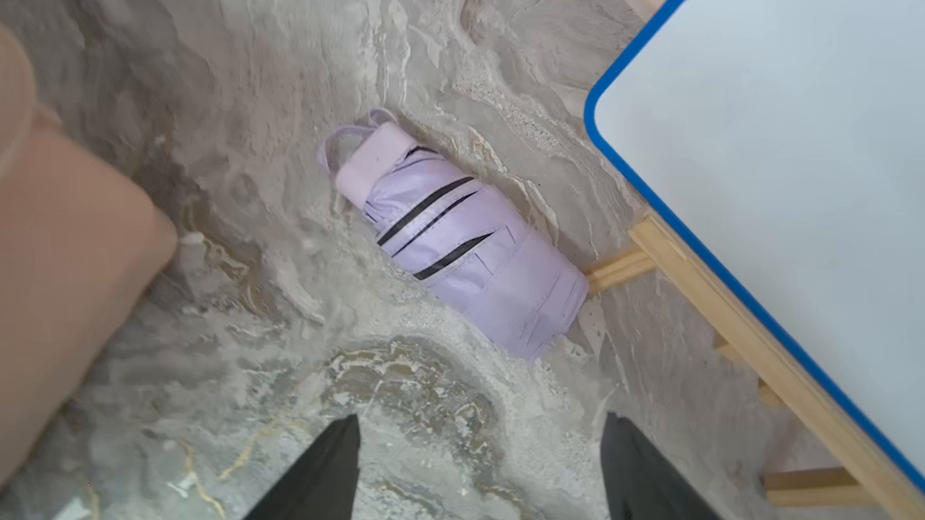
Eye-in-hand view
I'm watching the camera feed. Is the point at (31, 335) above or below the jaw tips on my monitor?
above
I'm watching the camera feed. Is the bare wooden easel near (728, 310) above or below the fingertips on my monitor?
above
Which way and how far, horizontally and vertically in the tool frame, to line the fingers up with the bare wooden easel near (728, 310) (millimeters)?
117 to the right, 30 down
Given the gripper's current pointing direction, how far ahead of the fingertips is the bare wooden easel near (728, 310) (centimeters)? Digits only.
8.5
